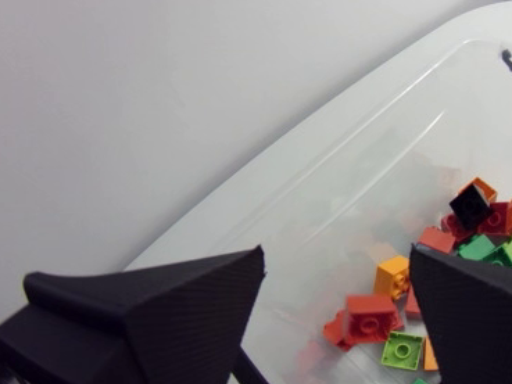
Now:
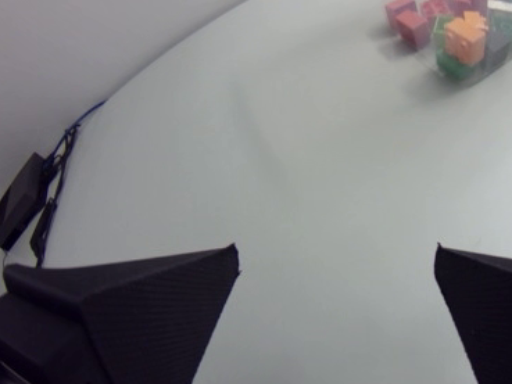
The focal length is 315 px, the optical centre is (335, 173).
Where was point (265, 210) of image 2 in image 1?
out of view
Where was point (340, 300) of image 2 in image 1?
out of view
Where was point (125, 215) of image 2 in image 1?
out of view
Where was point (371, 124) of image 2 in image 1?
out of view
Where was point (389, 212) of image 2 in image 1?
out of view
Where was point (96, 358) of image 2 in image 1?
on the gripper
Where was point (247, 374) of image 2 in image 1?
out of view
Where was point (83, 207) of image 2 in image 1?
out of view
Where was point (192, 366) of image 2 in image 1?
on the gripper
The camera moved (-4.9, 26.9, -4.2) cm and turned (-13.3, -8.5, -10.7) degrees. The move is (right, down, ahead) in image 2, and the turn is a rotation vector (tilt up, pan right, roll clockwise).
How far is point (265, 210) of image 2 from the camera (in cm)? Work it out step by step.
Same point in image 1: out of view, so can't triangulate
Depth ≈ 27.6 cm
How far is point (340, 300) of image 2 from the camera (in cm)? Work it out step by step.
Same point in image 1: out of view, so can't triangulate
Depth ≈ 22.1 cm
